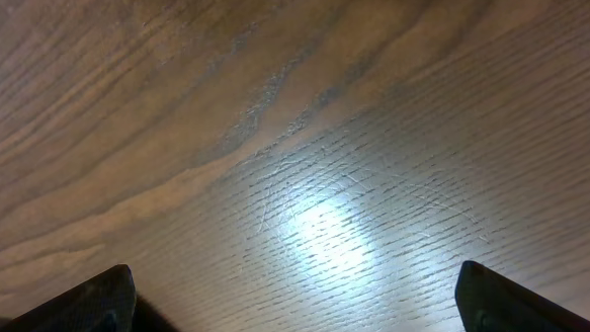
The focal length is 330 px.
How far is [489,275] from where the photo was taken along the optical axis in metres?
0.081

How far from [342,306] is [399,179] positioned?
0.096 metres

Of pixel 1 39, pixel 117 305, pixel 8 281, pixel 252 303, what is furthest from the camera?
pixel 8 281

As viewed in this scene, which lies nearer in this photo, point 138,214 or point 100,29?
point 100,29

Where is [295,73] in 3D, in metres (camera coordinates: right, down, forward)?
(0.000, -0.046, 0.163)

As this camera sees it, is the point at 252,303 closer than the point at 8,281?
Yes

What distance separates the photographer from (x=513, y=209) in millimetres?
175

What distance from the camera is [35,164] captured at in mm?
202

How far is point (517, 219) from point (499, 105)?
0.065 meters

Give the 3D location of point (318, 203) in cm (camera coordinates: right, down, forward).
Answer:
(1.3, 2.2, 18.9)

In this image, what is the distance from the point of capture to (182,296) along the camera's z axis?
22.9 centimetres

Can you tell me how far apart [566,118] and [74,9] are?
246 millimetres

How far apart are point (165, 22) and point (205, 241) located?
0.420 feet

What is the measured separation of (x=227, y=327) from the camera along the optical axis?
23.6 centimetres

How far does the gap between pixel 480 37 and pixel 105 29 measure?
0.180 meters

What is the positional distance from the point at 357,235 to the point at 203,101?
4.52 inches

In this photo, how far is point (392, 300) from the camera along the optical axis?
0.682 ft

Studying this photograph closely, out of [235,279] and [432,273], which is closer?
[432,273]

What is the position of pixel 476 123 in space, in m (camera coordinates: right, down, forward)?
(0.089, -0.021, 0.161)

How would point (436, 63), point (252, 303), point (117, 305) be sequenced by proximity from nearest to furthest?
point (117, 305) → point (436, 63) → point (252, 303)

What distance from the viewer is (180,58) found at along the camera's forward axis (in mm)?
167

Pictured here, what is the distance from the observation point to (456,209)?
179 mm

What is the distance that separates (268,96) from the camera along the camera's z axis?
0.169m
